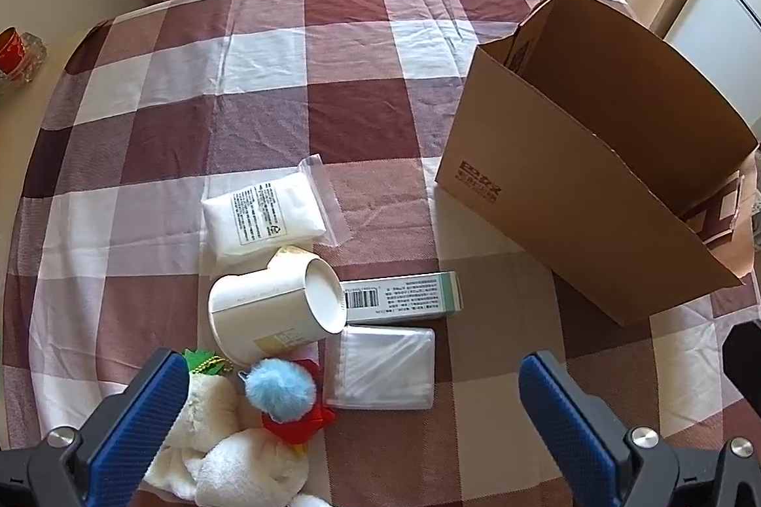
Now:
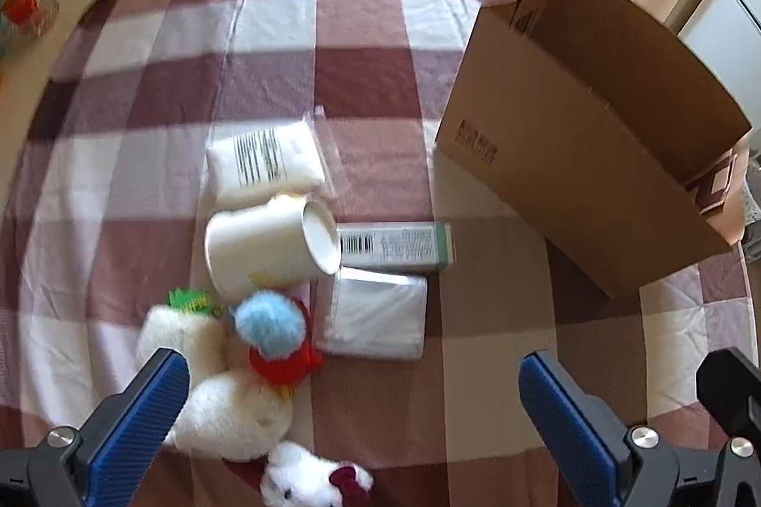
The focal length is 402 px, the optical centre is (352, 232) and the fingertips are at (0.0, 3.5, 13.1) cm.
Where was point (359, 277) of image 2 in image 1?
[366, 332]
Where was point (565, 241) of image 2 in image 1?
[573, 275]
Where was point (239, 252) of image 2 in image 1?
[243, 318]
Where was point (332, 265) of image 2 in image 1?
[337, 324]
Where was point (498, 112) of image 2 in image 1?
[499, 152]
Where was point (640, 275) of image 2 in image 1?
[650, 302]
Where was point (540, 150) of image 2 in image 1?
[544, 190]
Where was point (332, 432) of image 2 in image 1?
[348, 482]
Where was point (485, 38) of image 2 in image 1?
[482, 81]
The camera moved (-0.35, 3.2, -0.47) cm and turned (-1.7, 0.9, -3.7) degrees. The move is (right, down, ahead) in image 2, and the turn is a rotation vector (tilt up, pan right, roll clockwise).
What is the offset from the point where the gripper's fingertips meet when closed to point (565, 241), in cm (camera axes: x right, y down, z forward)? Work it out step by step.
Match in image 1: (573, 275)
Lens distortion: too large to triangulate
Depth by eye ≈ 30.9 cm
Right of the camera ≈ 18.2 cm
Down from the camera ≈ 0.8 cm
From the fingertips = (right, down, depth) − fingertips = (18.2, 0.8, 30.9) − (0.0, 3.5, 13.1) = (18.2, -2.7, 17.8) cm
If I closed now, would that point be between the fingertips? no
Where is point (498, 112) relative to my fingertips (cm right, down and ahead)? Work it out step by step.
Match in image 1: (499, 152)
Lens distortion: too large to triangulate
Depth by eye ≈ 28.0 cm
Right of the camera ≈ 11.0 cm
Down from the camera ≈ -9.1 cm
From the fingertips = (right, down, depth) − fingertips = (11.0, -9.1, 28.0) − (0.0, 3.5, 13.1) = (11.0, -12.6, 14.9) cm
If I closed now, would that point be between the fingertips? no
